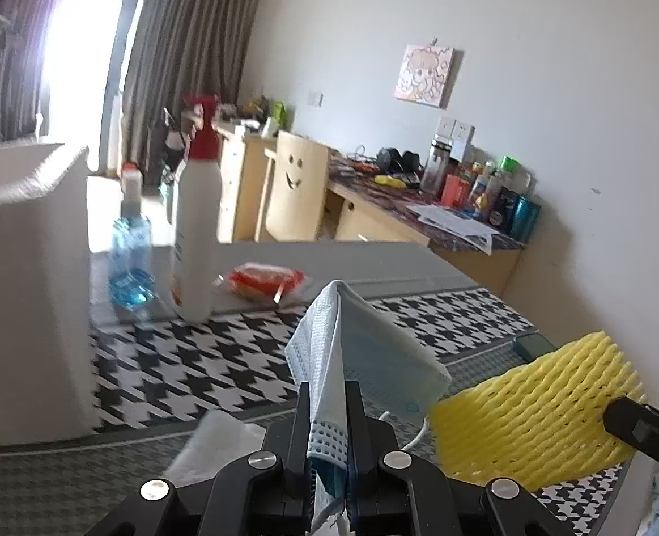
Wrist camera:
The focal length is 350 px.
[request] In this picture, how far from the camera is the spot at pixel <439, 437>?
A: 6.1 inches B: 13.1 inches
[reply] A
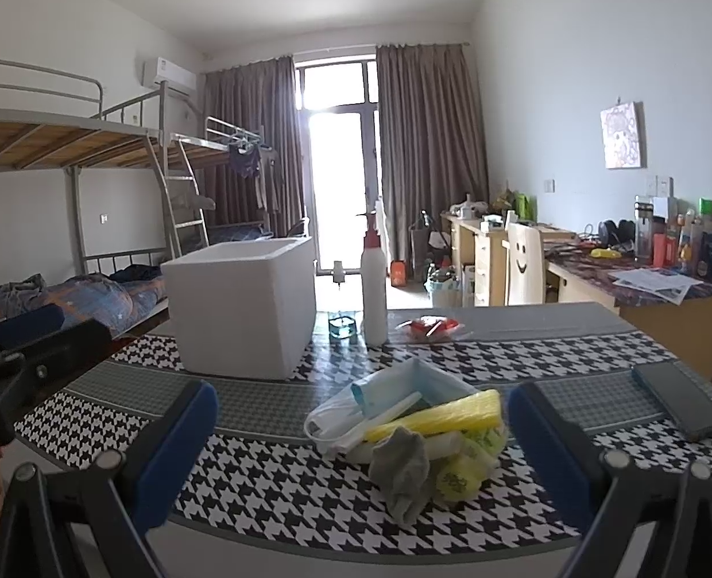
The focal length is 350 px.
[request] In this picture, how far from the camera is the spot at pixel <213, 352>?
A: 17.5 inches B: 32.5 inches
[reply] A
